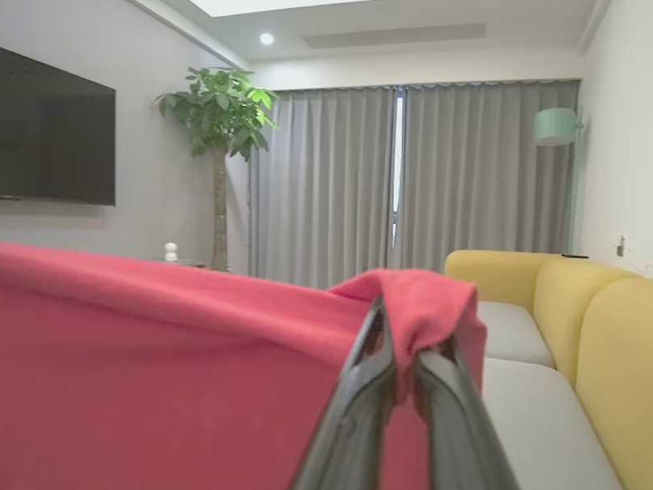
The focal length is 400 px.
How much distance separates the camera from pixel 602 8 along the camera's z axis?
2.297 metres

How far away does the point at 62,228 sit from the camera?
2.542 m

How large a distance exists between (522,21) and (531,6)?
17.8cm

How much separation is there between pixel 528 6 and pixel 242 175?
275.3 cm

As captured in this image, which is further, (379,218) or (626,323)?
(379,218)

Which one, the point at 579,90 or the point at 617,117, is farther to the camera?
the point at 579,90

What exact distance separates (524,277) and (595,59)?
160.5cm

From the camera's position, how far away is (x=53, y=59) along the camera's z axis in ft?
8.176

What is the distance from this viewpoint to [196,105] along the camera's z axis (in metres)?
3.193

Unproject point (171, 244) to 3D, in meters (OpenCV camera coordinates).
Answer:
(-1.085, 0.002, 3.109)

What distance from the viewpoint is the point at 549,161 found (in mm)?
3072

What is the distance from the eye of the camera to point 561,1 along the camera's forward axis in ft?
8.150

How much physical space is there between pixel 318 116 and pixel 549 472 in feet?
11.907

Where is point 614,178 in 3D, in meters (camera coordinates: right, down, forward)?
(1.504, -0.364, 1.897)

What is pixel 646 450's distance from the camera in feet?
1.925

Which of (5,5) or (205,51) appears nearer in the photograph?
(5,5)

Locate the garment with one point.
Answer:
(123, 386)

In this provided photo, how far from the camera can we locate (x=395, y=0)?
9.293ft
